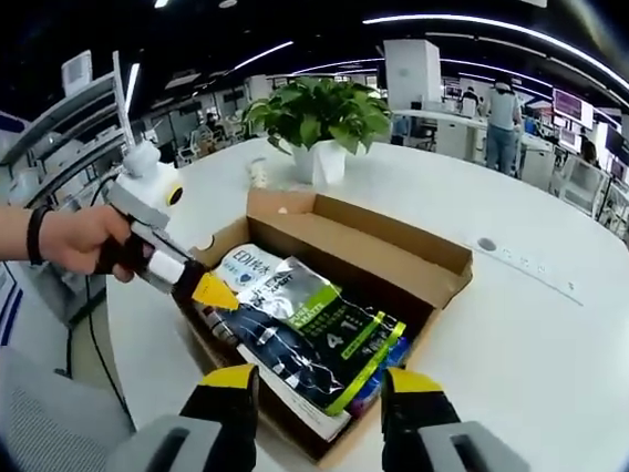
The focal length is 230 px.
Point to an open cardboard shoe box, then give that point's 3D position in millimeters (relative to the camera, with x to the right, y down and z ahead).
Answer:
(397, 249), at (124, 19, 335)

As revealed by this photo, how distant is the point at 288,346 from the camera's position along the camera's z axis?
0.18m

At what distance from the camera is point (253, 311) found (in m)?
0.21

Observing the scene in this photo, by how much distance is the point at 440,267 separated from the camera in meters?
0.30

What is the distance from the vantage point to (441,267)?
29.7cm

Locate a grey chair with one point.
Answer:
(32,429)

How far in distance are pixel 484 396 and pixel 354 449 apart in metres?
0.15

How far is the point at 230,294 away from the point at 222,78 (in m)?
6.91

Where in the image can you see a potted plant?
(319, 118)

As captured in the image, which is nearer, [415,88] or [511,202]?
[511,202]

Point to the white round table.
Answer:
(554, 327)

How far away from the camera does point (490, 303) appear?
251 mm

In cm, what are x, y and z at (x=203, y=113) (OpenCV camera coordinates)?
(-294.2, -333.7, 511.1)

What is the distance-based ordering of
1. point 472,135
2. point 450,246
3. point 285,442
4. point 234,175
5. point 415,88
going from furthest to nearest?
1. point 415,88
2. point 472,135
3. point 234,175
4. point 450,246
5. point 285,442

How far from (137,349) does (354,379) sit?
0.32 m

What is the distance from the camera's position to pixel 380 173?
2.227 ft

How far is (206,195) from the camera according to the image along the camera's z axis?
2.369 feet

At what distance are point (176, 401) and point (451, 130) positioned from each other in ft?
10.58

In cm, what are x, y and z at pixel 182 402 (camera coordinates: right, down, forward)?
(-15.7, 18.7, 18.6)

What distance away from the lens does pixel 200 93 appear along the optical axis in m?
4.88

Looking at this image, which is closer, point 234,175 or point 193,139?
point 234,175
